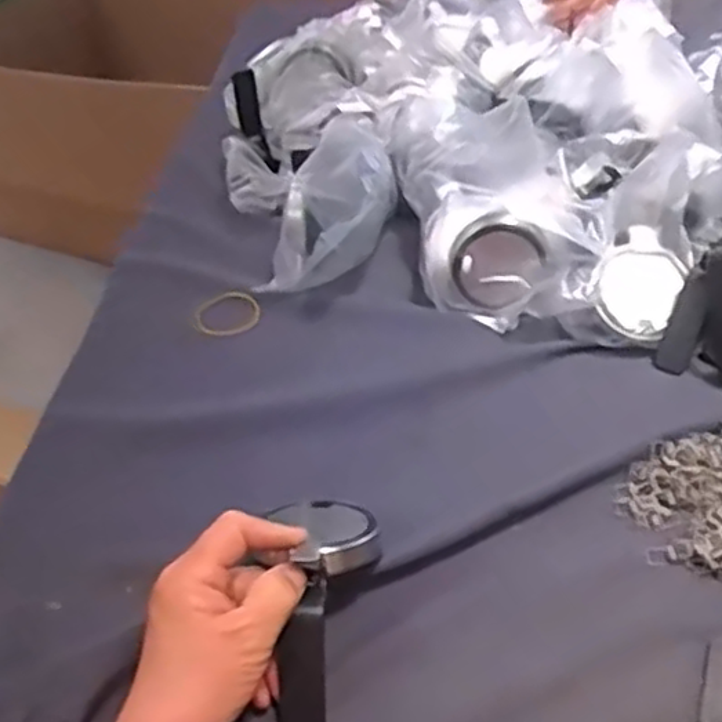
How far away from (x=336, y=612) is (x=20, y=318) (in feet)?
3.499

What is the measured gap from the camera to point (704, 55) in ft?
2.459

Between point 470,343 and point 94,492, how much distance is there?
277 mm

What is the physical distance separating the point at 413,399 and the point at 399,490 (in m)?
0.075

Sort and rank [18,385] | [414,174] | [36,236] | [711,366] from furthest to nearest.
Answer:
1. [36,236]
2. [18,385]
3. [414,174]
4. [711,366]

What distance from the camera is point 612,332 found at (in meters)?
0.610

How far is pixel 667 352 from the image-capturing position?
0.596 meters

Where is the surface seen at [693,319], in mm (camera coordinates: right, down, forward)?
(223, -28, 592)

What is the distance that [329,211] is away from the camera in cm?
62.9

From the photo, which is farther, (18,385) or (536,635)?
(18,385)

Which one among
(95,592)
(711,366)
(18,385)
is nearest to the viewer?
(95,592)

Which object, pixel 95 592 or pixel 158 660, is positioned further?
pixel 95 592

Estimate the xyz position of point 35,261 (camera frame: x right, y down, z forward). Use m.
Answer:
(-0.572, -0.174, 1.487)

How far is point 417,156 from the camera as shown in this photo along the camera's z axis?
68.8 cm

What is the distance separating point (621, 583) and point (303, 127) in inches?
18.34

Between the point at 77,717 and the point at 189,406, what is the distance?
0.222m

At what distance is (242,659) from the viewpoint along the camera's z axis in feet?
1.272

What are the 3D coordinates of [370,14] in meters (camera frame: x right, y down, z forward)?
(0.009, -0.336, 0.842)

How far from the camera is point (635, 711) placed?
1.397 ft

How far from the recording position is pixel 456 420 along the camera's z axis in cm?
56.5

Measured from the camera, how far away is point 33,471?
0.558 meters

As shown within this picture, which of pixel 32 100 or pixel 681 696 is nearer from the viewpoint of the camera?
pixel 681 696

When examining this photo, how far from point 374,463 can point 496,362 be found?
12.4 cm
